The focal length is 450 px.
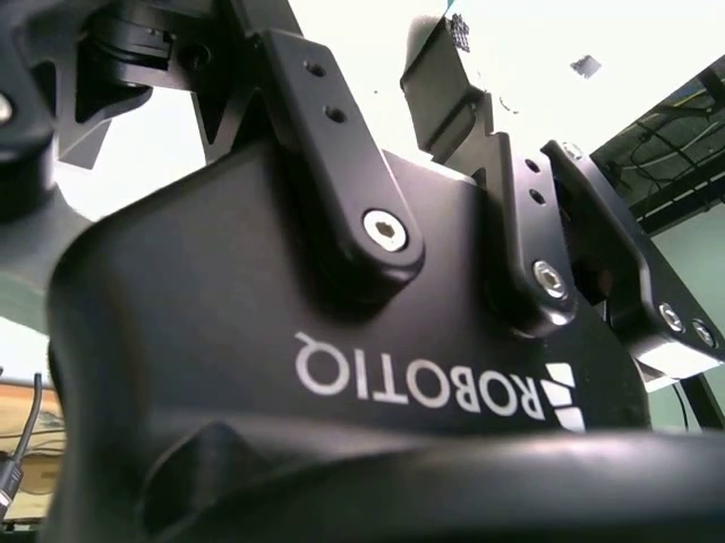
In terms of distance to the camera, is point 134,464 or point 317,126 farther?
point 317,126

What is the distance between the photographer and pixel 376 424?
63 mm

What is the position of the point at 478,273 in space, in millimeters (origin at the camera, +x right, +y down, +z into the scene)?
(24, 1, 91)

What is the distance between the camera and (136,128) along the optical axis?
0.18 metres

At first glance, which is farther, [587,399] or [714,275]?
[714,275]

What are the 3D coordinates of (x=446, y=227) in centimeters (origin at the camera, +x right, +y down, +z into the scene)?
(1.8, -0.9, 9.3)

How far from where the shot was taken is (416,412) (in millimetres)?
67

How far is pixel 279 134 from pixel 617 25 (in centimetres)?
13.9

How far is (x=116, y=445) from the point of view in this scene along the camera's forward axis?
0.05 metres

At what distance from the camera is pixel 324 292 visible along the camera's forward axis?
0.235 ft

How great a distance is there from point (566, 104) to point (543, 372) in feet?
0.45

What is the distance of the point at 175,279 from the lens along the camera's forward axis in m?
0.06

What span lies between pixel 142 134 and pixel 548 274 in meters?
0.17

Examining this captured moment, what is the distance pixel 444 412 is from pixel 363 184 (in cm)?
4.0

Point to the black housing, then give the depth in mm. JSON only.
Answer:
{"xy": [171, 293], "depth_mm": 60}

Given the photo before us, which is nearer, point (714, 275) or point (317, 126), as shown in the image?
point (317, 126)

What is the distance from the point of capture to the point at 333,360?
0.07m

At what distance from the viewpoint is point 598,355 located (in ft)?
0.31
